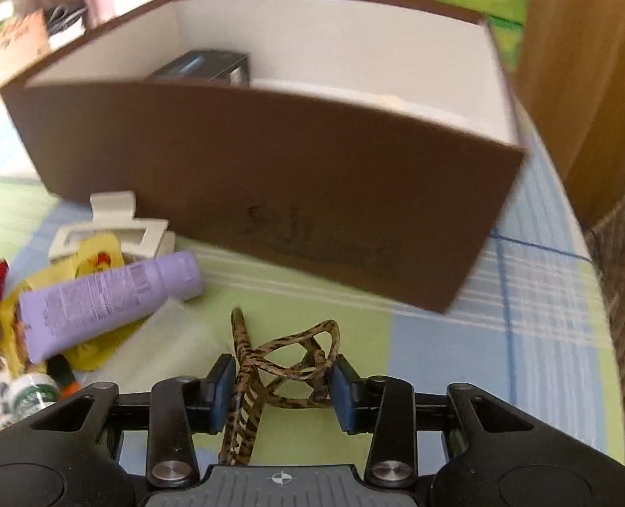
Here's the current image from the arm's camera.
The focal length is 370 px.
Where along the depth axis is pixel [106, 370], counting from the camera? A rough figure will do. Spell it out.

Nineteen centimetres.

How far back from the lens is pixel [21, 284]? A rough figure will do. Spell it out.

Nineteen centimetres.

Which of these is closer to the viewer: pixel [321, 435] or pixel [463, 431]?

Pixel [463, 431].

